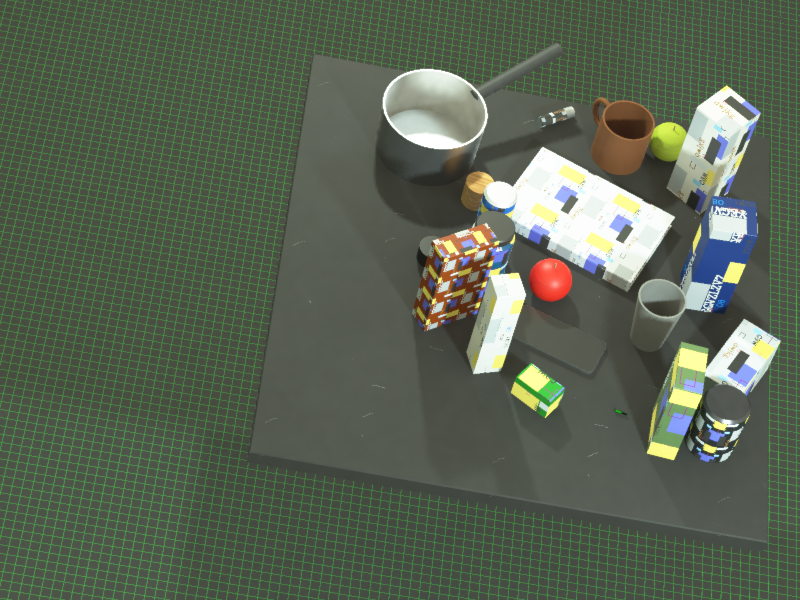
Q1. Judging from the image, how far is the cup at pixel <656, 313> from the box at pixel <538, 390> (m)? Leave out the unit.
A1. 0.27

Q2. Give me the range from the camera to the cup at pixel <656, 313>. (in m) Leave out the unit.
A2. 4.09

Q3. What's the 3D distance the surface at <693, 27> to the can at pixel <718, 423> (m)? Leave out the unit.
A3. 1.87

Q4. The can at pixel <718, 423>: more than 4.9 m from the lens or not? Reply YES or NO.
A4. NO

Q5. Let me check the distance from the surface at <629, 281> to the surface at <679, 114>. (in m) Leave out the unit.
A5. 1.35

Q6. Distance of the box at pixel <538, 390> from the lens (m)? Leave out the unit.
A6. 3.94

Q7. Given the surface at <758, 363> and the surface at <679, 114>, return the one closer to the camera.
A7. surface at <758, 363>

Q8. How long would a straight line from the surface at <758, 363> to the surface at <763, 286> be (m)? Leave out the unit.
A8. 0.23

